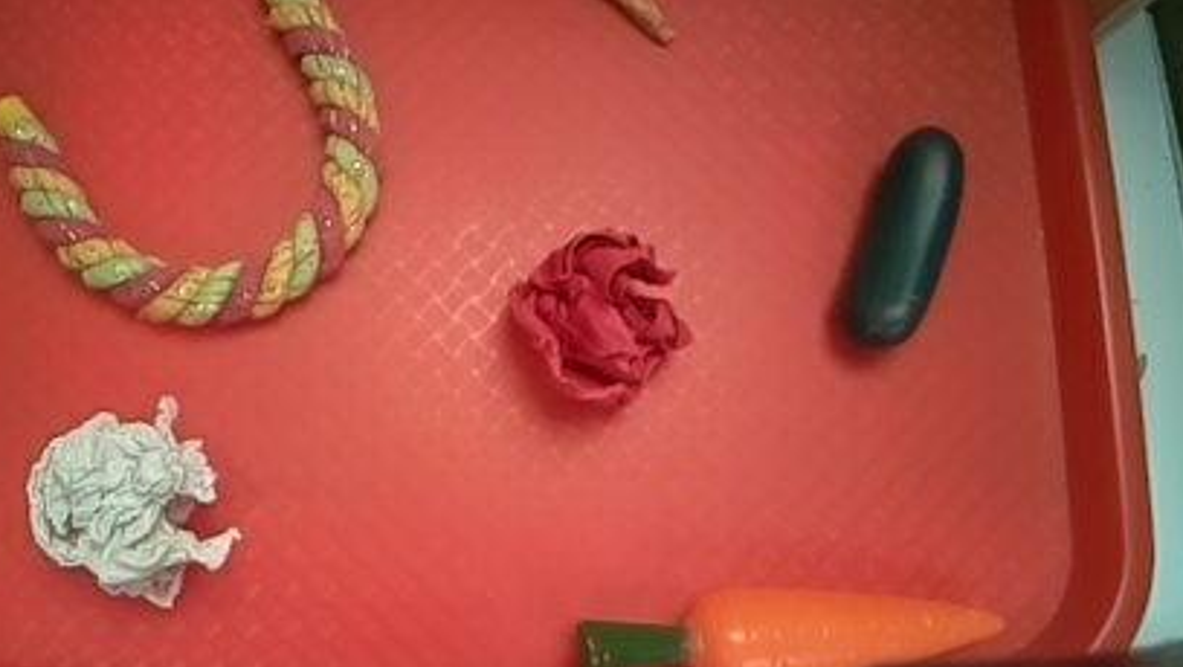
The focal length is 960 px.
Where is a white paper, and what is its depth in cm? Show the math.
Pixel: (126, 503)
Edges: (48, 559), (209, 467)
Size in pixels = √((209 - 48)² + (559 - 467)²) = 185 px
Physical size ≈ 5.1 cm
Depth = focal length × physical size / size in pixels = 960 × 5.1 / 185 = 26.5 cm
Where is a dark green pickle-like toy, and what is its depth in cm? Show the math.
Pixel: (908, 236)
Edges: (871, 347), (942, 132)
Size in pixels = √((942 - 871)² + (347 - 132)²) = 226 px
Physical size ≈ 6.9 cm
Depth = focal length × physical size / size in pixels = 960 × 6.9 / 226 = 29.3 cm
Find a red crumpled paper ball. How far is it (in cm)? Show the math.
Pixel: (598, 317)
Edges: (556, 251), (649, 381)
Size in pixels = √((649 - 556)² + (381 - 251)²) = 160 px
Physical size ≈ 4.5 cm
Depth = focal length × physical size / size in pixels = 960 × 4.5 / 160 = 27.0 cm
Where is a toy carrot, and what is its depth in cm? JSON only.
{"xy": [801, 639], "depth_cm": 26.5}
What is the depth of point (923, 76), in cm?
30.7
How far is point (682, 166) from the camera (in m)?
0.30
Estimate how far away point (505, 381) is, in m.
0.29
